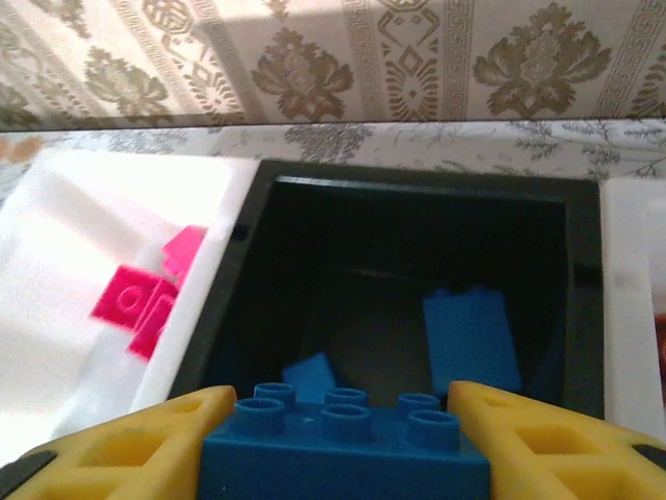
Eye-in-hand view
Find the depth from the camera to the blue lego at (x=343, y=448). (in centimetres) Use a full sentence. Relative to the camera, the blue lego at (x=343, y=448) sits at a depth of 6 cm.
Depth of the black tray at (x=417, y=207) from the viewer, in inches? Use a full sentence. The black tray at (x=417, y=207) appears at a camera distance of 6 in.
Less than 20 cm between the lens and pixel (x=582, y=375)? yes
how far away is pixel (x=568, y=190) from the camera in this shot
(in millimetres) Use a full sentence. Measured from the camera, pixel (x=568, y=190) is 128 mm away.
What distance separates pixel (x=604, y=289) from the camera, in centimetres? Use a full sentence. The z-distance from the camera to pixel (x=604, y=289) is 11 cm.
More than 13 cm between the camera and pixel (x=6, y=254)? yes
